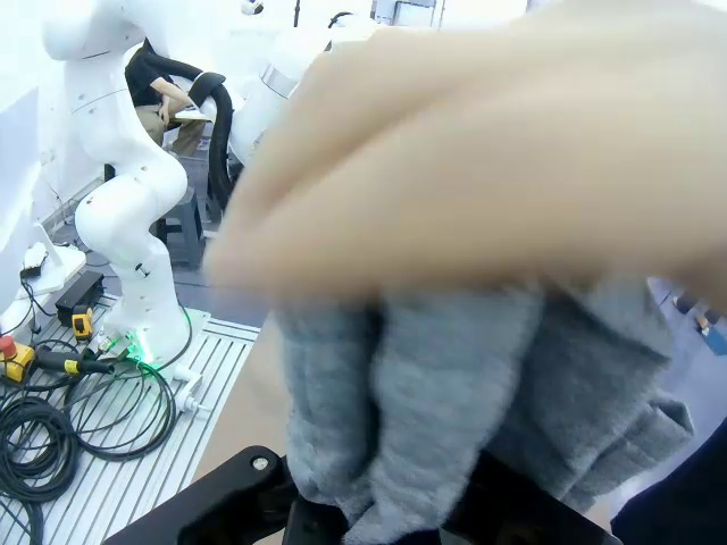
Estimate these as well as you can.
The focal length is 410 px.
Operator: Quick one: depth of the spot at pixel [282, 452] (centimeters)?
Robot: about 52.1 cm
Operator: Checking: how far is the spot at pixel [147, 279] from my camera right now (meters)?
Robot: about 0.685 m
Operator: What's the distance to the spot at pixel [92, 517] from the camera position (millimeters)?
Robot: about 481 mm
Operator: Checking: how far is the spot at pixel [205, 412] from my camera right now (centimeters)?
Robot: about 70.3 cm
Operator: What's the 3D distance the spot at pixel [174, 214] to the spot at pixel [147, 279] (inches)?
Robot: about 66.0 in
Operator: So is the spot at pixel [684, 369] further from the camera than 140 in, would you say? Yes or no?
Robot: no
